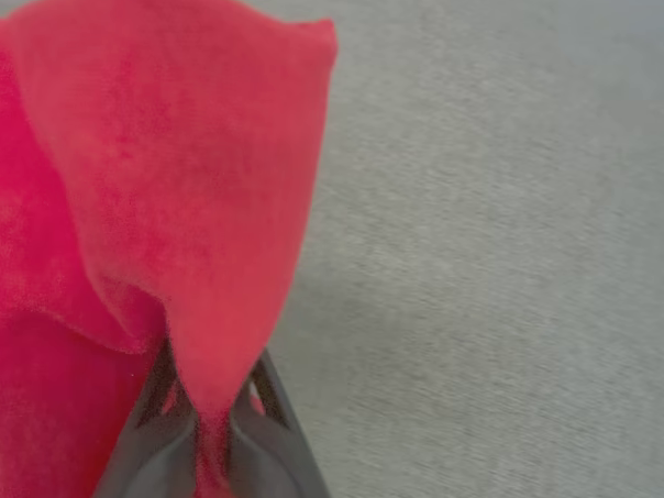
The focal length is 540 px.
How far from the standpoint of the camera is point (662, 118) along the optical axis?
0.292 m

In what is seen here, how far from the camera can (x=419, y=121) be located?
0.241 metres

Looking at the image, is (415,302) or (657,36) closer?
(415,302)

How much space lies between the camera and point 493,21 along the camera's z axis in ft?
0.906

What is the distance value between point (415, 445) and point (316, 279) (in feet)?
0.225

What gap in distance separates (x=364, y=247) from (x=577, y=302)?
0.299ft

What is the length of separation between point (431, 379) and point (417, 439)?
0.022 meters

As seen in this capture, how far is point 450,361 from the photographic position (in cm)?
21.3

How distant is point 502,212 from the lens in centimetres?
24.0

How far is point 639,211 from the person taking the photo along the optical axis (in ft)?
0.876

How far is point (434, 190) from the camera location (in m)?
0.232

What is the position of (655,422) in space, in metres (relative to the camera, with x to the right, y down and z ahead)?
(0.125, 0.069, 0.238)

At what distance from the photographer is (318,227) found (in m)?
0.209

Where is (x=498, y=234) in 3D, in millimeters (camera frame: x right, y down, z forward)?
(64, -5, 236)

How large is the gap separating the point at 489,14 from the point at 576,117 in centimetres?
6.1

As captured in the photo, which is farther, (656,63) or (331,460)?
(656,63)

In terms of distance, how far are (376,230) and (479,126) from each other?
0.230ft

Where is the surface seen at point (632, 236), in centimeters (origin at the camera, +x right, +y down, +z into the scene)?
(12.4, -0.4, 26.1)

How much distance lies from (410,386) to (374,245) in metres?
0.054

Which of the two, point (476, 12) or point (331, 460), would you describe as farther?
point (476, 12)

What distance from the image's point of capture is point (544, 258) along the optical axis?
241 mm
